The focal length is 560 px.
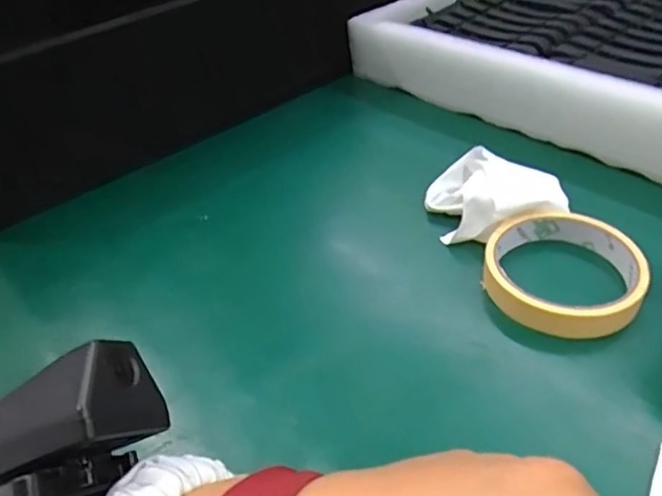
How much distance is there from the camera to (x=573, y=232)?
14.35 inches

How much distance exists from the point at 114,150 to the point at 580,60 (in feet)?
1.58

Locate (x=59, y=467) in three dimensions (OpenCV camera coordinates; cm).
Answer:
(-7.4, 6.0, 15.2)

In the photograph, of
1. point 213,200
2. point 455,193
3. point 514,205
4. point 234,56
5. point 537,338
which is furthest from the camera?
point 234,56

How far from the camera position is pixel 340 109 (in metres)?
0.53

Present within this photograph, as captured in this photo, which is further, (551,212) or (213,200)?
(213,200)

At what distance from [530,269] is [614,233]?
53 mm

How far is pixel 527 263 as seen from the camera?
0.36 metres

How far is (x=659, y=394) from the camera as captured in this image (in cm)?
27.9

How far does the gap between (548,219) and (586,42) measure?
0.22 meters

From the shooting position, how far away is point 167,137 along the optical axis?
2.156ft

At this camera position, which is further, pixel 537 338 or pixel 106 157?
pixel 106 157

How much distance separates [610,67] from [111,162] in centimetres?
51.3

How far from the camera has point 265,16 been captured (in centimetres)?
55.5

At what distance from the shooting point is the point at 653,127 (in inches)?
15.59

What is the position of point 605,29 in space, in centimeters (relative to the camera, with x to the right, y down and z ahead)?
(24.4, -19.4, 49.9)

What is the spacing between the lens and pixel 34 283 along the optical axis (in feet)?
1.55

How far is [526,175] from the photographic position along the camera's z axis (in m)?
0.38

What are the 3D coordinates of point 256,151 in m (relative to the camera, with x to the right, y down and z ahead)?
(-0.066, -0.085, 0.494)

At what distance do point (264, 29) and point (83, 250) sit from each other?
29.4cm

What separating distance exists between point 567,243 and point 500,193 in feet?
0.18

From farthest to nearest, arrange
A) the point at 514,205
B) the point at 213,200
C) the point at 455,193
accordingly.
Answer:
the point at 213,200 → the point at 455,193 → the point at 514,205

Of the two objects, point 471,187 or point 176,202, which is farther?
point 176,202
